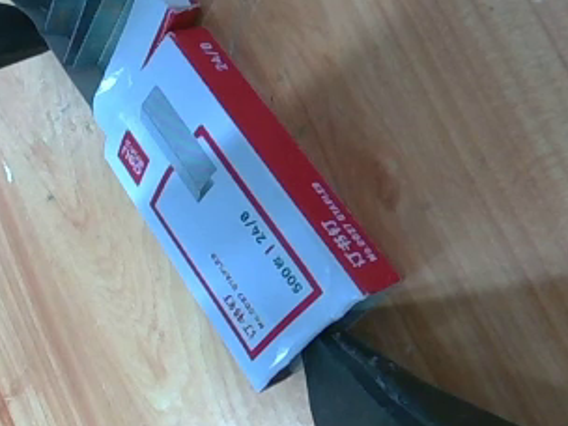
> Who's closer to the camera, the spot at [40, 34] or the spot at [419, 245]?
Closer: the spot at [419, 245]
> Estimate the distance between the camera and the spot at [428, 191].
That's 0.13m.
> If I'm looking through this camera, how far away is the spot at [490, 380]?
About 0.13m.
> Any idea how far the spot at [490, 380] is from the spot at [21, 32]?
0.14m
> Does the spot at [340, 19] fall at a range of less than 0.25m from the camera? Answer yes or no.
Yes
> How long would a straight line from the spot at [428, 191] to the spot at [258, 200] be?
Straight line: 0.03m.
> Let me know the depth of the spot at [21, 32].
I'd say 0.18m.
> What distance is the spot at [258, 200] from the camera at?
Roughly 0.14m from the viewpoint.
